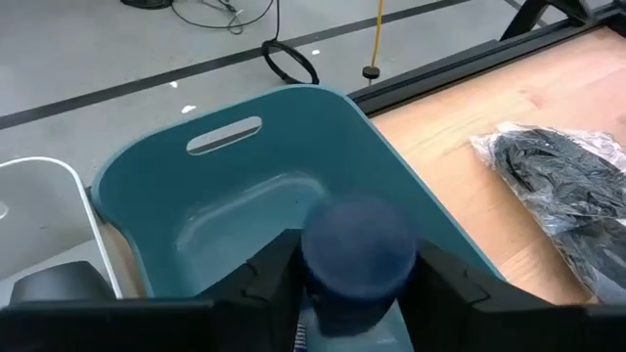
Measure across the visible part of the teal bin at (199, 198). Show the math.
Real size ~ 15.5 cm
Edges: (93, 202), (417, 178)
Size in pixels = sqrt((417 - 93)**2 + (202 - 178)**2) = 325 px
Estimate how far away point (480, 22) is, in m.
1.88
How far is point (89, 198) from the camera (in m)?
0.14
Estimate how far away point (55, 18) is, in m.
1.60
